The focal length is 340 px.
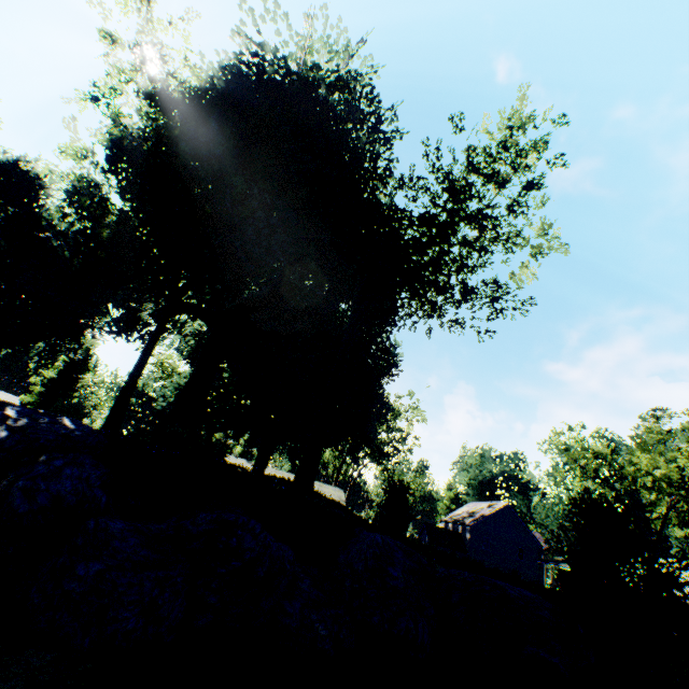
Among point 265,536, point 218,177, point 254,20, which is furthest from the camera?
point 218,177

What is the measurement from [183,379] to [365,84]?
3409 cm

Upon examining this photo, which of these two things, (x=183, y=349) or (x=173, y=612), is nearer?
(x=173, y=612)

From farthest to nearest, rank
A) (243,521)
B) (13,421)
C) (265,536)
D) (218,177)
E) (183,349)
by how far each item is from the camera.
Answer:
1. (183,349)
2. (218,177)
3. (13,421)
4. (265,536)
5. (243,521)

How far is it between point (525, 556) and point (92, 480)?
56.9m

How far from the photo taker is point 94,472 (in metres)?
7.98

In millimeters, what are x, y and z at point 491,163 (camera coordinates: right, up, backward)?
(7005, 8647, -16422)

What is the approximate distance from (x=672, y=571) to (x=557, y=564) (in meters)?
20.5

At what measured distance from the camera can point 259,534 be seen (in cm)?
737

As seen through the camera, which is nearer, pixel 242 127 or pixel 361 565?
pixel 361 565

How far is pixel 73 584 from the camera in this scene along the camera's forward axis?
5773 mm

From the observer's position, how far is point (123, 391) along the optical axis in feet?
64.2

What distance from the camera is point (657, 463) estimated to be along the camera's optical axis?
37469 millimetres

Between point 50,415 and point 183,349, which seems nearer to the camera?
point 50,415

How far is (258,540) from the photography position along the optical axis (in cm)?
725

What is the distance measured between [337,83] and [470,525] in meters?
52.0

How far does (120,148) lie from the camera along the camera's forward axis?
21.5 m

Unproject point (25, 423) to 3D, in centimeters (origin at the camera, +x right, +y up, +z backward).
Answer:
(-817, -202, -881)

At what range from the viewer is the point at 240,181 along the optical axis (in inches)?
784

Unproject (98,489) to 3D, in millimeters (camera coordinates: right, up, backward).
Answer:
(-5408, -3184, -7574)

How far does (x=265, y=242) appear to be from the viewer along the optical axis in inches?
867

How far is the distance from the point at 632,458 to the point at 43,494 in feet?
157

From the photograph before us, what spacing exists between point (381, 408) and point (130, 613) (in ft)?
123
